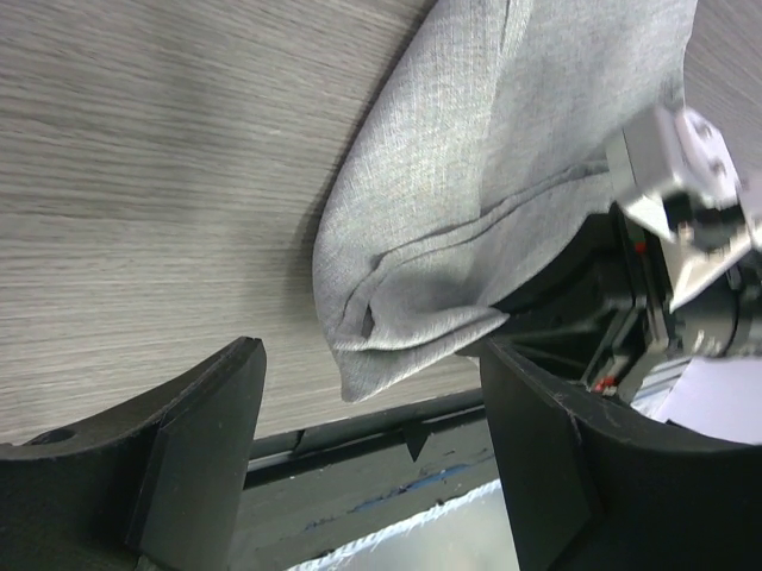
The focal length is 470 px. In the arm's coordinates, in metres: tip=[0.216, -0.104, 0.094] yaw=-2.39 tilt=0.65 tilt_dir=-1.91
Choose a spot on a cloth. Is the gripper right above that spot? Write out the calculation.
Cloth: pixel (472, 175)
Where the gripper would land: (267, 243)
Offset right in the image ≈ 0.117 m
Offset up in the image ≈ 0.008 m
Image right, in the arm's axes = (cos(yaw), sin(yaw)) = (cos(-2.39), sin(-2.39)) = (-0.731, -0.683)
Image up, in the arm's axes = (-sin(yaw), cos(yaw)) = (0.683, -0.731)
Move = offset right × image right + offset up × image up = 0.117 × (-0.731, -0.683) + 0.008 × (0.683, -0.731) = (-0.080, -0.086) m
Target = tip + move = (0.216, -0.104) + (-0.080, -0.086) = (0.136, -0.190) m
Length of the move = √((-0.080)² + (-0.086)²) = 0.117 m
Lined up (within 0.02 m)? 0.117 ≥ 0.02, so no
